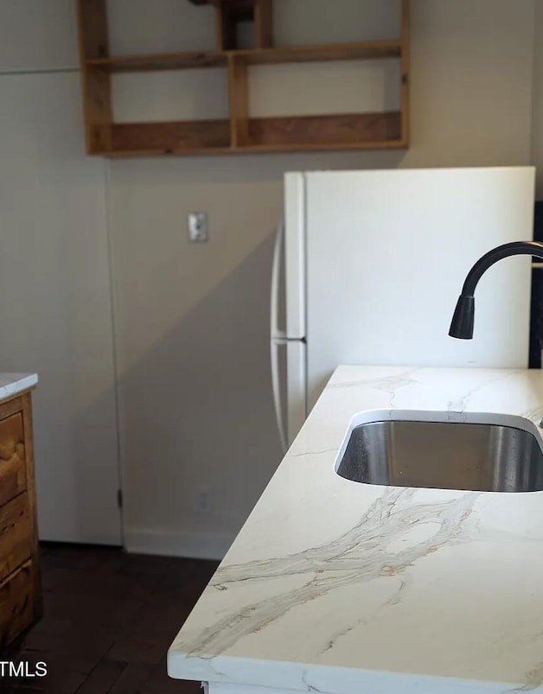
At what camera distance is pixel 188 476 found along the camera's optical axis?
3.22m

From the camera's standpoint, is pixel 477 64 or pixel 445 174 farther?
pixel 477 64

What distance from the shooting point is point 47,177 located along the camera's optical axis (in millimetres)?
3147

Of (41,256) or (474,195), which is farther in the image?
(41,256)

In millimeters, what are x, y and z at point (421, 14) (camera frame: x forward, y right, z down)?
(2797, 535, -1186)

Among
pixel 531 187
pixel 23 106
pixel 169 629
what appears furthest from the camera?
pixel 23 106

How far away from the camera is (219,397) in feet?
10.3

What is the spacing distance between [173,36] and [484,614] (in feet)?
8.67

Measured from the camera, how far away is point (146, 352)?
10.4 ft

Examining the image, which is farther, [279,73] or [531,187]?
[279,73]

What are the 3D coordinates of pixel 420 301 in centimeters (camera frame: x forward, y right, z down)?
(229, 44, -13)

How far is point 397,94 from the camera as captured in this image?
2.85 m

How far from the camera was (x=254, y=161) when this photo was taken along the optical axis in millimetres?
2983

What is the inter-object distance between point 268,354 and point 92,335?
2.41ft

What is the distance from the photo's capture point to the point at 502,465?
68.5 inches

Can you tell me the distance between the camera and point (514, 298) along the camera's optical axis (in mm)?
2265

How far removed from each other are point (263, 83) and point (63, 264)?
1.07 meters

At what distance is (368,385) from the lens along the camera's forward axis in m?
2.03

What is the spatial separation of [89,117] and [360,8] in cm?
107

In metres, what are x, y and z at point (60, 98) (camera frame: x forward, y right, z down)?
(3.08, -0.83, -0.97)

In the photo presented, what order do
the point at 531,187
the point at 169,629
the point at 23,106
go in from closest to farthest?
the point at 531,187
the point at 169,629
the point at 23,106

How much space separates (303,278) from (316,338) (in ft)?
0.60

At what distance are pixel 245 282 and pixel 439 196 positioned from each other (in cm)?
103
